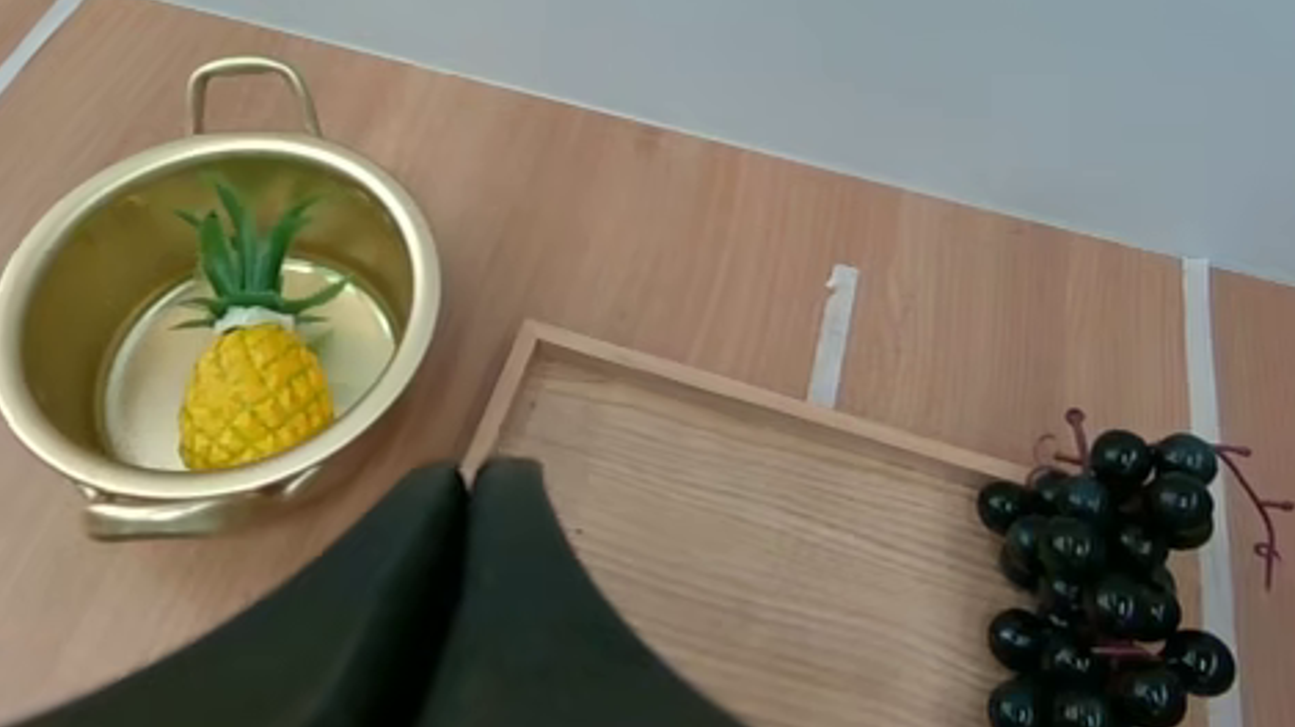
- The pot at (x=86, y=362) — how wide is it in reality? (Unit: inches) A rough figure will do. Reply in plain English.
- Maybe 6 inches.
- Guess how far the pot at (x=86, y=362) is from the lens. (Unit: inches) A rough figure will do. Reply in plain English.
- The pot at (x=86, y=362) sits about 17 inches away.
